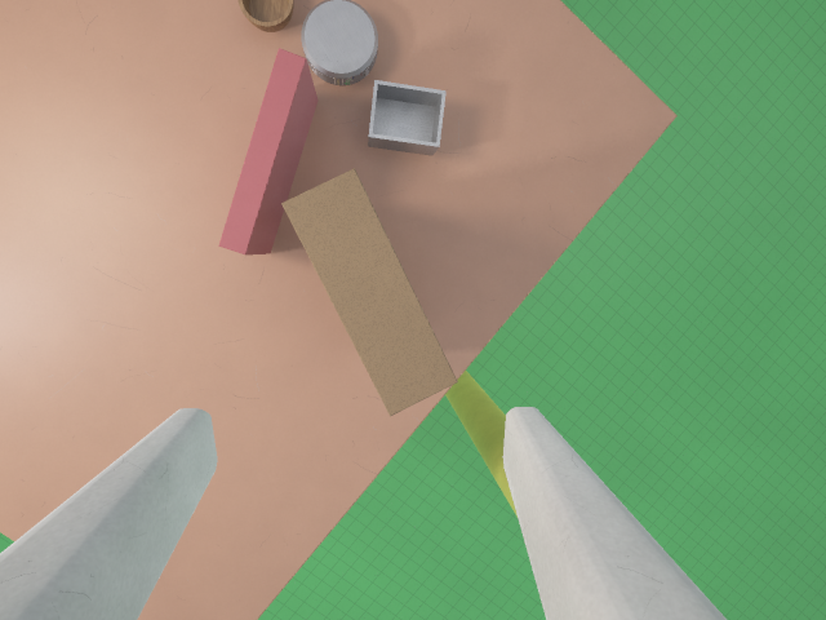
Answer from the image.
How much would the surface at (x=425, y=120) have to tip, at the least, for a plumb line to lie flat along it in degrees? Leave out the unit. 90
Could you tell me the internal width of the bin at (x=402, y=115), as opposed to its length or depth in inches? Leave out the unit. 2.1
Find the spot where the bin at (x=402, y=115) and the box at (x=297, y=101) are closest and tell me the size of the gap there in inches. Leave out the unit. 2.5
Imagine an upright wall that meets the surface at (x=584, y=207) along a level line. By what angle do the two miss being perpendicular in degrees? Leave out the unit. 0
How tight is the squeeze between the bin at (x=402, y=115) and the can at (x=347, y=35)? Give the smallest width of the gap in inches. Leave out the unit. 0.8
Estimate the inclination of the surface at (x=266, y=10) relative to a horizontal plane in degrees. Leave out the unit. 0
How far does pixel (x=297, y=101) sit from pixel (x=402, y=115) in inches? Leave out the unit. 6.3
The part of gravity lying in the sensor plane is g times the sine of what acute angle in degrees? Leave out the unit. 9
